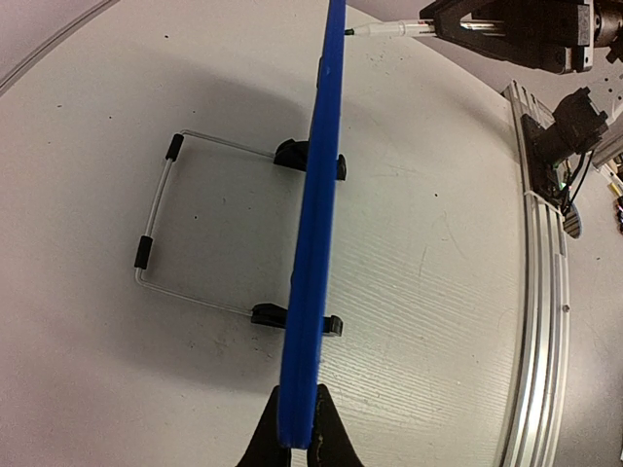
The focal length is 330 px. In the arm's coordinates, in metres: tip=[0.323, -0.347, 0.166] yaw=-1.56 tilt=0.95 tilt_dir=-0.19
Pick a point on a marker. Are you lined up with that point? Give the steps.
Marker: at (410, 28)
Spot straight below the gripper: (247, 388)
Offset right in the image ~ 0.050 m
Offset up in the image ~ 0.169 m
Image right, in the arm's axes = (cos(yaw), sin(yaw)) = (cos(-1.56), sin(-1.56)) = (0.011, -1.000)
Image up, in the arm's axes = (-sin(yaw), cos(yaw)) = (1.000, 0.011)
Move = offset right * image right + offset up * image up = 0.050 * (0.011, -1.000) + 0.169 * (1.000, 0.011) = (0.170, -0.048) m
Goal = tip + move = (0.323, -0.347) + (0.170, -0.048) = (0.493, -0.395) m
Distance to move = sqrt(0.170**2 + (-0.048)**2) = 0.177 m
Lined up (within 0.02 m)? 0.177 >= 0.02, so no
